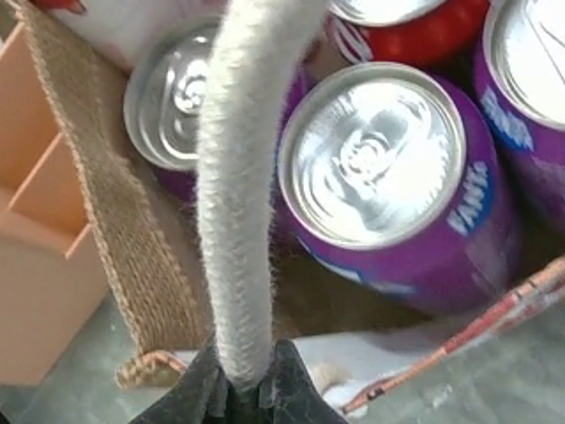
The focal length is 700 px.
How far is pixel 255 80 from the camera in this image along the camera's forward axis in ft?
0.257

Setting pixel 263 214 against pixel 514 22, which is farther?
pixel 514 22

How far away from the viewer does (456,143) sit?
0.609 feet

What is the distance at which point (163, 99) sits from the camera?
0.729 feet

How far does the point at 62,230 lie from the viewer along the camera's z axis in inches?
14.03

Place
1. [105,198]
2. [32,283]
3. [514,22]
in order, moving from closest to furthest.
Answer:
[514,22]
[105,198]
[32,283]

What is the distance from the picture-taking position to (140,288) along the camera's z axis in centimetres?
19.9

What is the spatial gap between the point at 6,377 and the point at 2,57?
159mm

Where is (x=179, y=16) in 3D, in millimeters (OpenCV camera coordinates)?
(-34, -64, 236)

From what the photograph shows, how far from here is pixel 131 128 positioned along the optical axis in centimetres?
22.3

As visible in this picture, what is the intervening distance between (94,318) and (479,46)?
256 millimetres

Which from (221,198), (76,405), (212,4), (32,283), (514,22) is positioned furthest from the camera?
(76,405)

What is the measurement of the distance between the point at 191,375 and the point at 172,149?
11.2cm

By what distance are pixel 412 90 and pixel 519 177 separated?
4.3cm

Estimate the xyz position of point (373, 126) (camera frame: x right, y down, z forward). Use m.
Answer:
(0.025, -0.024, 0.197)

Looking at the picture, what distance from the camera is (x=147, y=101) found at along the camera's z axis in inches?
8.83

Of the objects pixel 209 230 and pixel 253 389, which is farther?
pixel 253 389

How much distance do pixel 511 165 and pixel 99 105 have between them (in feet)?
0.427

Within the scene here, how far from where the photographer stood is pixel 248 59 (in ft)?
0.252

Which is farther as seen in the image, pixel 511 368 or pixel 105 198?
pixel 511 368

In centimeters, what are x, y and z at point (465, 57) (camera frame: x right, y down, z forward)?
(5.4, -4.5, 20.9)

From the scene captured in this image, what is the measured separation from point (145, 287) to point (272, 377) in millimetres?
92

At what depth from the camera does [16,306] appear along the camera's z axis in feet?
1.069
